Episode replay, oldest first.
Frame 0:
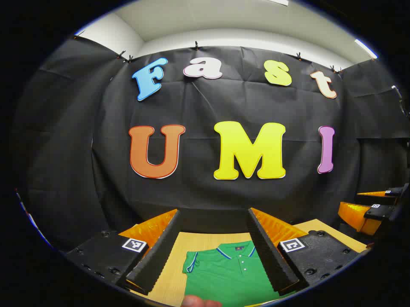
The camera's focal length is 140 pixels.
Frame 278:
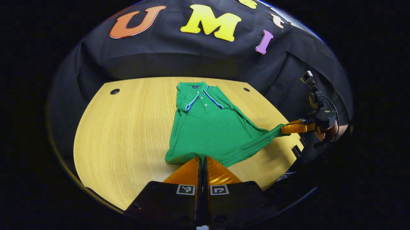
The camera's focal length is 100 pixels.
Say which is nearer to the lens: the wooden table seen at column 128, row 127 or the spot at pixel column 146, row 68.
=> wooden table seen at column 128, row 127
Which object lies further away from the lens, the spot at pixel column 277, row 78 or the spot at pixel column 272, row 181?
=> spot at pixel column 277, row 78
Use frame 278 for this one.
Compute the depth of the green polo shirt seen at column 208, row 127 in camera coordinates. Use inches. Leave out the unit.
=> 12
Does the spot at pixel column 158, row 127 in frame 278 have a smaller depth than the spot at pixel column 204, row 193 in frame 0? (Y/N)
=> Y
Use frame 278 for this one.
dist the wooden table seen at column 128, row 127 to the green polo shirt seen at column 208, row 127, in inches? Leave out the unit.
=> 10
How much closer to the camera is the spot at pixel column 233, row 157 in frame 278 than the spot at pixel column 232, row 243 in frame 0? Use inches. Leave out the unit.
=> 9
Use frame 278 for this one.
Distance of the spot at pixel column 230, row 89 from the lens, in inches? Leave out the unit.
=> 23
